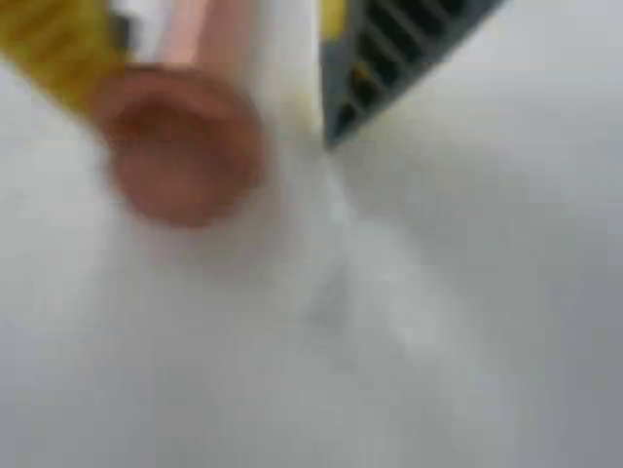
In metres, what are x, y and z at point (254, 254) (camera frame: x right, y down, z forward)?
(-0.013, 0.007, 0.122)

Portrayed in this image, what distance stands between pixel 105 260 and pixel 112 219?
0.041 feet

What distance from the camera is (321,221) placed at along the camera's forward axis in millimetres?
119

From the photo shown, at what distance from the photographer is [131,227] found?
11.6 centimetres

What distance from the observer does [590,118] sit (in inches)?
4.40

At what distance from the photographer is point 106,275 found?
0.121 metres

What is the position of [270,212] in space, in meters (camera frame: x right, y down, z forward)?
(-0.008, -0.004, 0.116)

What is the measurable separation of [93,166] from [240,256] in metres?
0.043

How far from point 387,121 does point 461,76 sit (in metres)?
0.020

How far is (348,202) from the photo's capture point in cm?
11.7

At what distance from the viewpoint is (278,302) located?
128 millimetres

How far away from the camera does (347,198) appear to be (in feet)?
0.382

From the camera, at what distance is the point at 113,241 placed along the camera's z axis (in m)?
0.117

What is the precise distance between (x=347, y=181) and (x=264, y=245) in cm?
2.8
